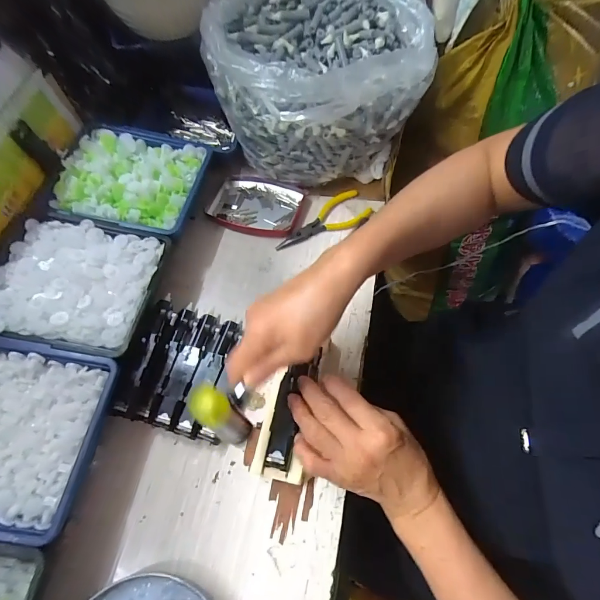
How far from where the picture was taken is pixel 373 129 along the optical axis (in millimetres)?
395

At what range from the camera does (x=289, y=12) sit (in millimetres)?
437

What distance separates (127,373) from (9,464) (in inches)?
4.26

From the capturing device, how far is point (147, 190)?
1.357 feet

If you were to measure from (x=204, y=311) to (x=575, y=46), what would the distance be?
0.533 meters

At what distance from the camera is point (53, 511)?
27.4 centimetres

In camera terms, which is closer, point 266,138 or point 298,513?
point 298,513

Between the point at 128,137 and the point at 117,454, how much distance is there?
14.67 inches

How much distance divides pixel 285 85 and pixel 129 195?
0.214m

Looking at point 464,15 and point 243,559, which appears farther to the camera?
point 464,15

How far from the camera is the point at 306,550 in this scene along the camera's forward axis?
293 mm

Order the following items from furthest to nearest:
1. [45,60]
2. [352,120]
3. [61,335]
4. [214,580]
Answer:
[45,60] > [352,120] > [61,335] > [214,580]

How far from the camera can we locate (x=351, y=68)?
1.115 ft

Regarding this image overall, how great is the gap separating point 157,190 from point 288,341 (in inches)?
10.98

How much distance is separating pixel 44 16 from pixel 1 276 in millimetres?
302

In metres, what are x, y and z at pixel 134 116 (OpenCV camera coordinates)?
(-0.214, -0.239, 0.458)

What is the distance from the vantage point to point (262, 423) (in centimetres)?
34.3

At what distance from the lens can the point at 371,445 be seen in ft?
0.864

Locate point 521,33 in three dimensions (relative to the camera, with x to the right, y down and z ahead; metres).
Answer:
(0.229, -0.276, 0.365)

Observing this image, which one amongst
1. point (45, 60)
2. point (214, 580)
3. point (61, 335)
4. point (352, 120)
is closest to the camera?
point (214, 580)

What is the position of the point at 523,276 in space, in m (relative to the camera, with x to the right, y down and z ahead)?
(0.509, -0.053, 0.805)

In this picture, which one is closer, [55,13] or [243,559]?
[243,559]

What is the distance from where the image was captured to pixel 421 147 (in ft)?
1.604
